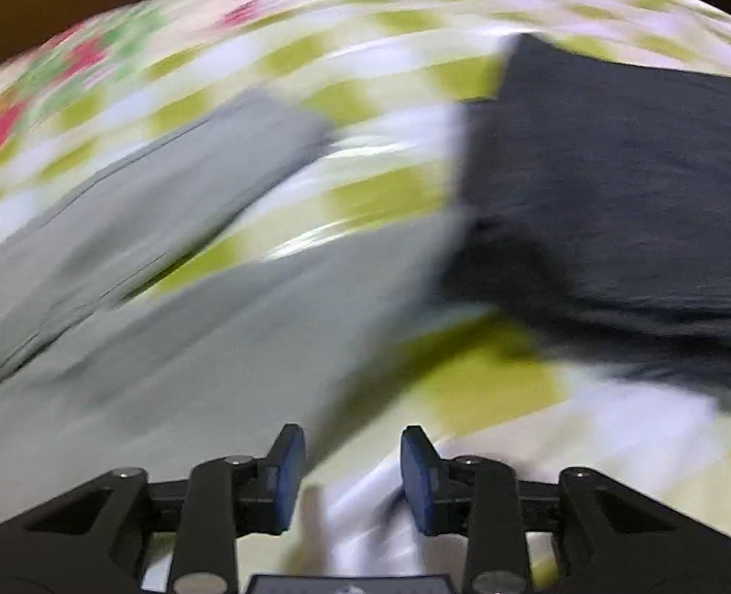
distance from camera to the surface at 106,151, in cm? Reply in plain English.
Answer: Looks like 40 cm.
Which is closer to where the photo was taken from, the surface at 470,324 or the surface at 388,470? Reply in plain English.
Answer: It looks like the surface at 388,470 is nearer.
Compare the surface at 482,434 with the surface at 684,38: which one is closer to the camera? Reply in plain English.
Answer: The surface at 482,434 is closer.
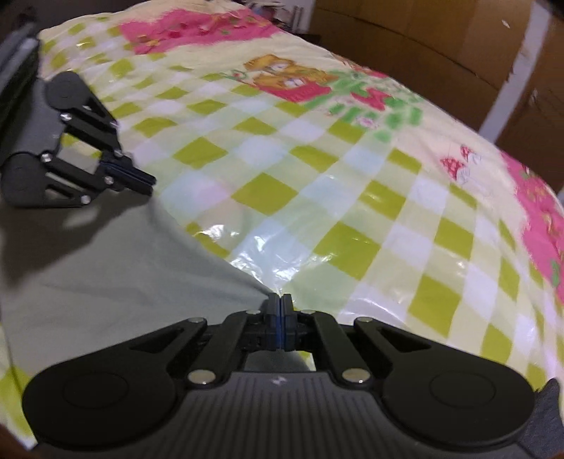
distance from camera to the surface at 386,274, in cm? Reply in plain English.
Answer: Looks like 26 cm.
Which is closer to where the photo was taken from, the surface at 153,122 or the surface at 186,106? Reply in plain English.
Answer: It looks like the surface at 153,122 is nearer.
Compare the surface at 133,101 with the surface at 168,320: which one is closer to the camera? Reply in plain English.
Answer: The surface at 168,320 is closer.
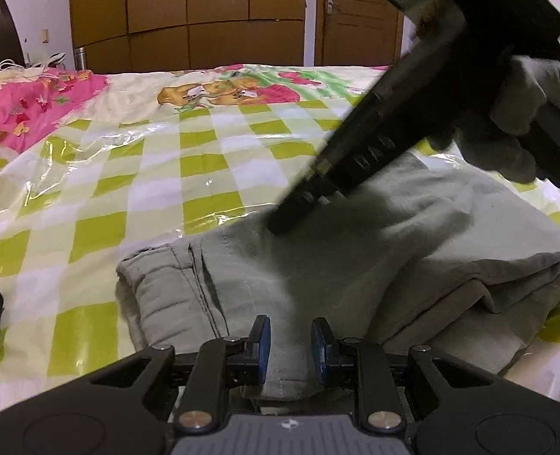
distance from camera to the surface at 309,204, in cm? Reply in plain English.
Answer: Looks like 18 cm.
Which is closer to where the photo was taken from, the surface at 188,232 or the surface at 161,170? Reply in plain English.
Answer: It looks like the surface at 188,232 is nearer.
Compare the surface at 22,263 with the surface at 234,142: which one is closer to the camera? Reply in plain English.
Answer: The surface at 22,263 is closer.
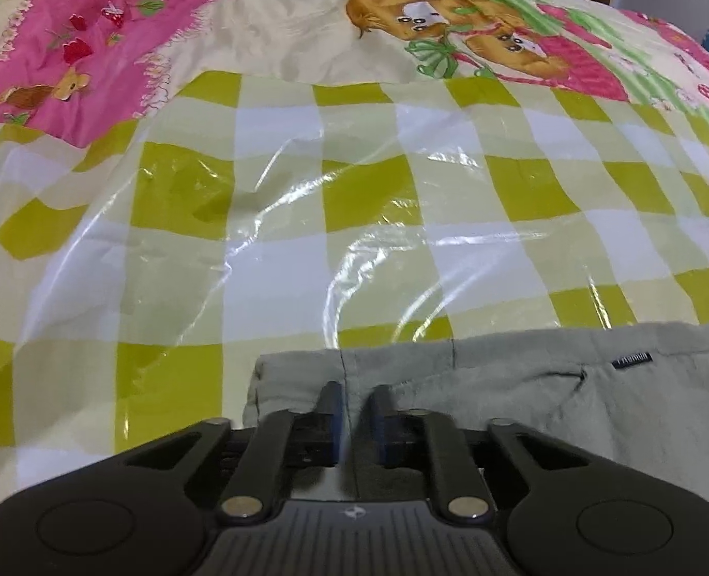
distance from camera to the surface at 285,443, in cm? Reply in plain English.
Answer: Looks like 8 cm.
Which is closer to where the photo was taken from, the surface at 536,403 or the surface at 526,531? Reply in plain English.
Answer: It looks like the surface at 526,531 is nearer.
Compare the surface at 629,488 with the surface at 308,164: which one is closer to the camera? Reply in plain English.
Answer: The surface at 629,488 is closer.
